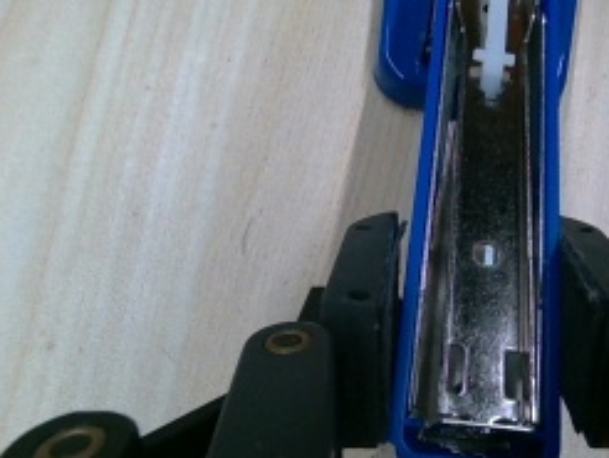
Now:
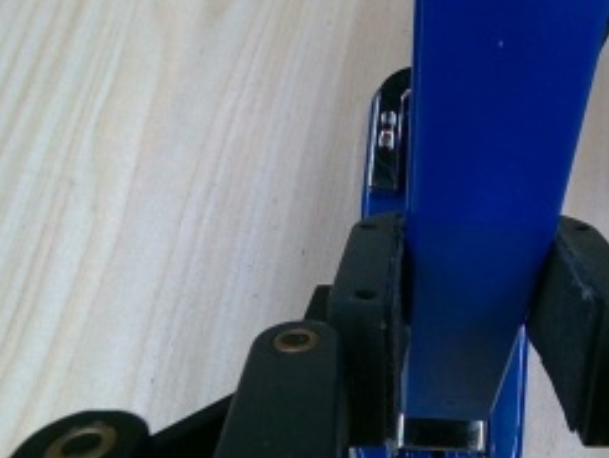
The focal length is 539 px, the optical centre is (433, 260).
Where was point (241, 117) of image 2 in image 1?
out of view
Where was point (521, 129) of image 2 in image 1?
moved
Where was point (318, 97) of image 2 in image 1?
out of view
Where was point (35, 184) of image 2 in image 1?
out of view
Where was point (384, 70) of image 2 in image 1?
out of view
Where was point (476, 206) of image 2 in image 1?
moved
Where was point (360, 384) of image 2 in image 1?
on the gripper
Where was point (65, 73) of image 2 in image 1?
out of view
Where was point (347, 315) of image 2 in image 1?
on the gripper
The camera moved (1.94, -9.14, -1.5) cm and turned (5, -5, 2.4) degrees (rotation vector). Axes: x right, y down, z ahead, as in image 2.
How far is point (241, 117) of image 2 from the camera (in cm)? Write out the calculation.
In image 1: out of view, so can't triangulate
Depth by eye ≈ 19.2 cm
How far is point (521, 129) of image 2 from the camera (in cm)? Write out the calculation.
In image 1: it moved, so can't triangulate
Depth by eye ≈ 7.6 cm
